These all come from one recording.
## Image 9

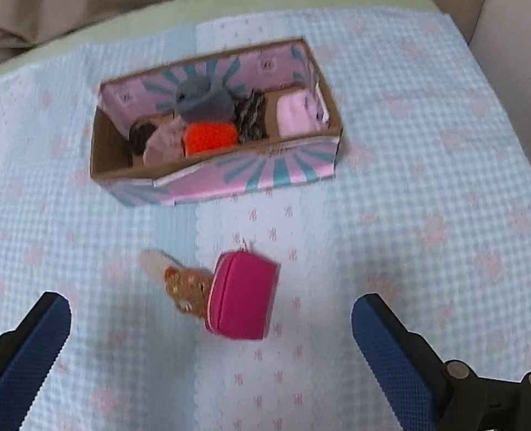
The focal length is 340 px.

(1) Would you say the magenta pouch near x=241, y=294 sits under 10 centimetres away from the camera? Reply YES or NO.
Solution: NO
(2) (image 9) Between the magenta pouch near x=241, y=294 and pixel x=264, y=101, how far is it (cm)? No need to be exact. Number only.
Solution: 29
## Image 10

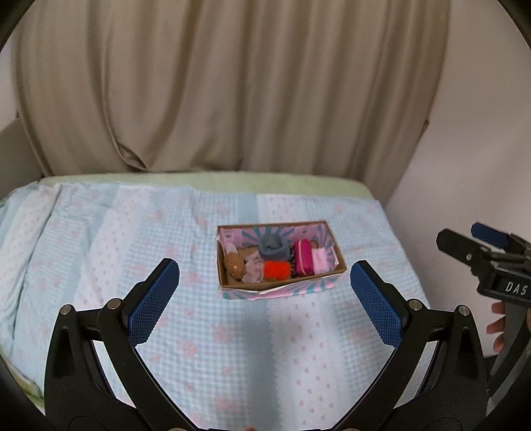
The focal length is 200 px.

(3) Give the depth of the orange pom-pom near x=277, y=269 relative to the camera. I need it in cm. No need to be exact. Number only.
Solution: 52
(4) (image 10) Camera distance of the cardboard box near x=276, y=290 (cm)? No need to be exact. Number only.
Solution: 49
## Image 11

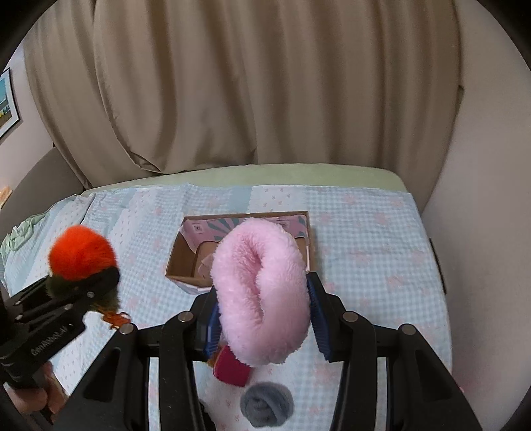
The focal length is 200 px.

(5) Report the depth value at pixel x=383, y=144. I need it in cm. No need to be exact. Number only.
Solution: 68
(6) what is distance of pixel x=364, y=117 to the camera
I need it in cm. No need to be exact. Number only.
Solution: 60
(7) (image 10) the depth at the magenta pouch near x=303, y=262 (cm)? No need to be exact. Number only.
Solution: 54
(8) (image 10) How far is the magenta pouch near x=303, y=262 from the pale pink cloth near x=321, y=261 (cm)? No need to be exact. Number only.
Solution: 6
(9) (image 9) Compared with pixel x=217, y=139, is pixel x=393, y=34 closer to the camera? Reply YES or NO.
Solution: NO
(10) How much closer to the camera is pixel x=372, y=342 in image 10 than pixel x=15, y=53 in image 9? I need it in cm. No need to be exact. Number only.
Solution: 20
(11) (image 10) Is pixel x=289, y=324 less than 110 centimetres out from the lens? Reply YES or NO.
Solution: YES
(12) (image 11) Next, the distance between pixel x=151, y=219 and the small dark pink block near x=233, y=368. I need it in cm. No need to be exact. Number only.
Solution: 58
